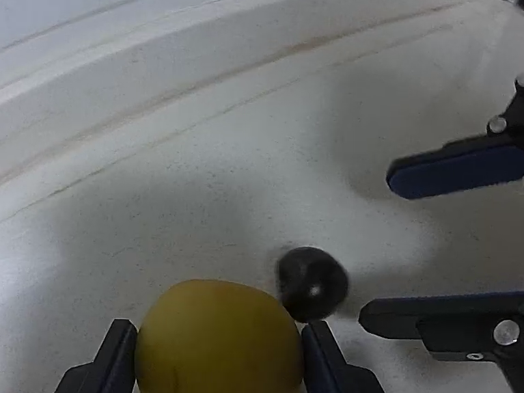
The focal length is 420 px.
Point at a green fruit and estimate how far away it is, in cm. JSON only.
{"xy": [217, 346], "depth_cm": 10.3}
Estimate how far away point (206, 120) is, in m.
0.229
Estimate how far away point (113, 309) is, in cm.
15.9
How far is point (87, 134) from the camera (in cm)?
21.8
